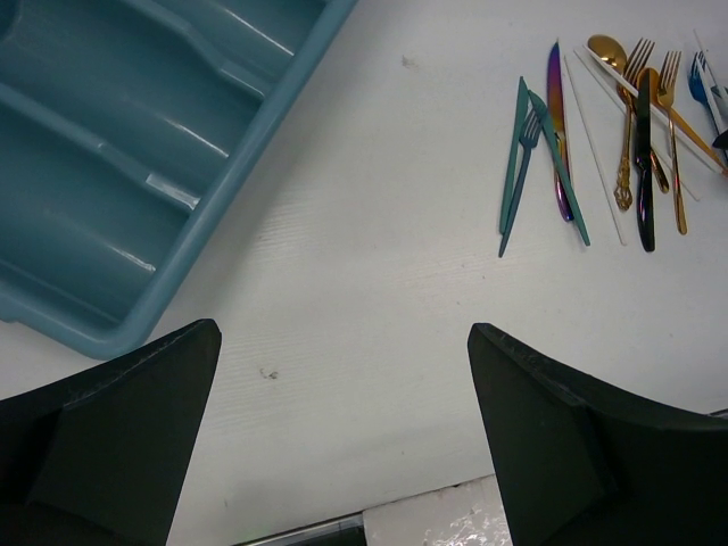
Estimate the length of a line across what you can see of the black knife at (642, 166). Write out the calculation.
Actual span ~ 21.1 cm
Endpoints: (640, 73), (645, 249)
Span in the image = sqrt((645 - 640)**2 + (249 - 73)**2) = 176 px
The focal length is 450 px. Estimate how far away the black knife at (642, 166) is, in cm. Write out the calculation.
Depth = focal length * actual span / span in the image = 450 * 21.1 / 176 = 53.9 cm
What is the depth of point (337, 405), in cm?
41.5
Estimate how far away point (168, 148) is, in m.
0.402
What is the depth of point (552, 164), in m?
0.490
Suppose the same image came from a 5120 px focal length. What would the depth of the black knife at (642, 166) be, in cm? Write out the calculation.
Depth = focal length * actual span / span in the image = 5120 * 21.1 / 176 = 613.8 cm
